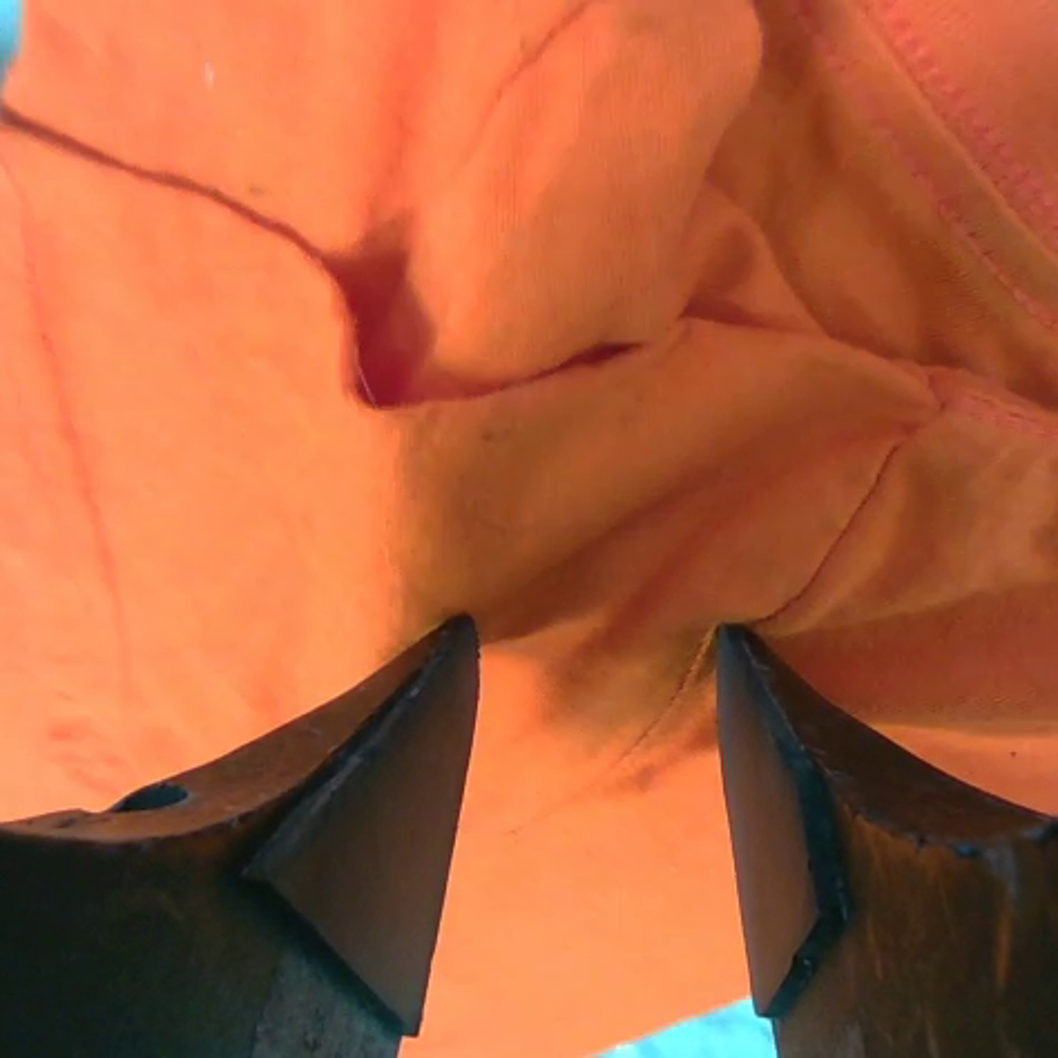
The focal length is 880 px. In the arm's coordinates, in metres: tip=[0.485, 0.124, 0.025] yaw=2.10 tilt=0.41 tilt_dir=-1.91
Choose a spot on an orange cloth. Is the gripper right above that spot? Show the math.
Orange cloth: pixel (818, 322)
Going straight down, the gripper lands at: (594, 640)
Error right in the picture ≈ 0.031 m
Error up in the picture ≈ 0.056 m
Picture right, in the arm's axes = (cos(yaw), sin(yaw)) = (cos(2.10), sin(2.10)) = (-0.505, 0.863)
Picture up, in the arm's axes = (-sin(yaw), cos(yaw)) = (-0.863, -0.505)
Move = error right × picture right + error up × picture up = 0.031 × (-0.505, 0.863) + 0.056 × (-0.863, -0.505) = (-0.064, -0.002) m
New position = tip + move = (0.485, 0.124) + (-0.064, -0.002) = (0.421, 0.122) m
Distance to move = √((-0.064)² + (-0.002)²) = 0.064 m
Lined up (within 0.02 m)? 0.064 ≥ 0.02, so no
